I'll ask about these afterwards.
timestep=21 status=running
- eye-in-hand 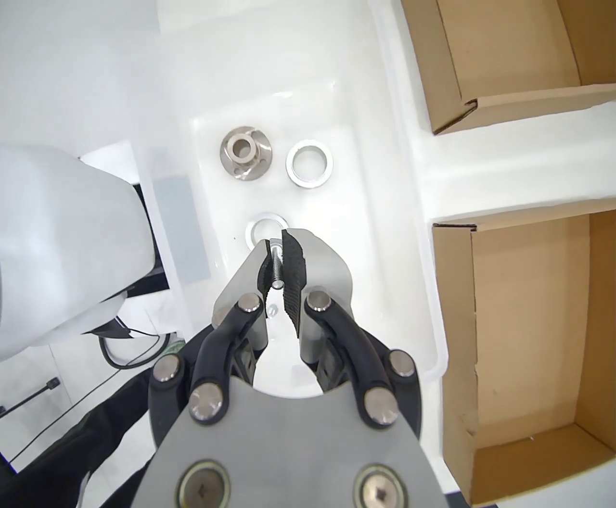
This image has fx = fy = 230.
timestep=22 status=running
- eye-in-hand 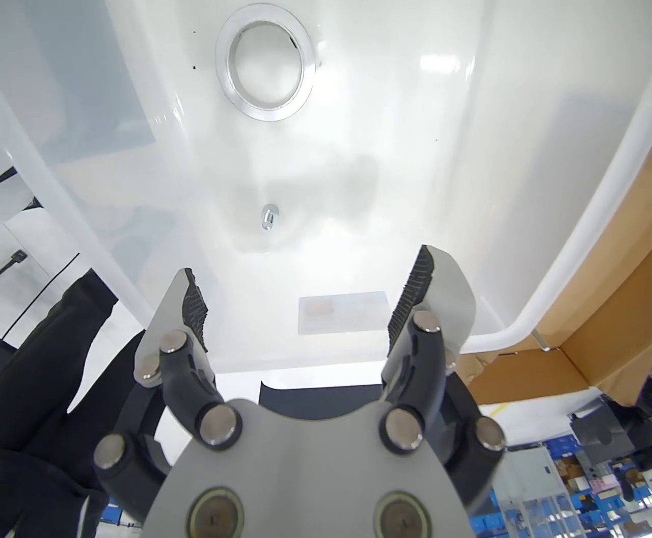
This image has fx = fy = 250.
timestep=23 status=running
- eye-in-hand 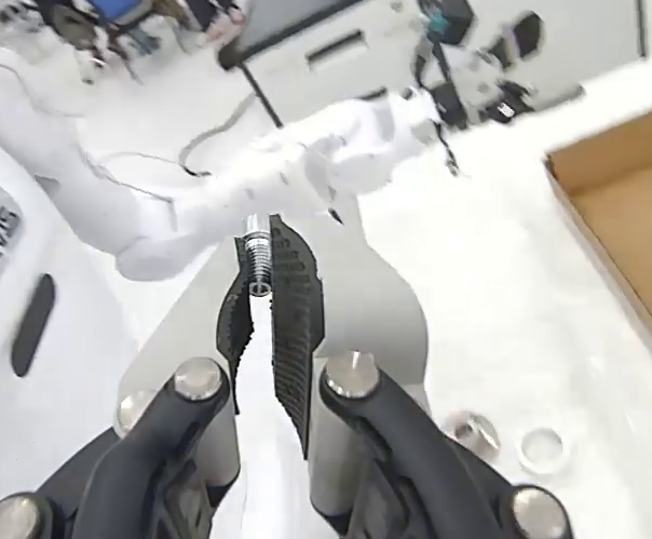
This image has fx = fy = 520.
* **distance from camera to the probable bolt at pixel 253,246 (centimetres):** 12.6
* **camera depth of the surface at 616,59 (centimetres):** 98.6
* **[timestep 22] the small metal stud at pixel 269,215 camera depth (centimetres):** 18.3
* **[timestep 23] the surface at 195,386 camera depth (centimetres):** 8.5
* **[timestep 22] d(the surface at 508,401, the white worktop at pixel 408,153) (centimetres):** 33.3
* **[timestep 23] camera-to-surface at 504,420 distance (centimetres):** 53.0
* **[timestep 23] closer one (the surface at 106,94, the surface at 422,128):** surface at 422,128
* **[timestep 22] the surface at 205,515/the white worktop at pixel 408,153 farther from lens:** white worktop at pixel 408,153
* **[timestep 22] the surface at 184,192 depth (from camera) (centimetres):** 17.5
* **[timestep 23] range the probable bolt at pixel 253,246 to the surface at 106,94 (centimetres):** 425.0
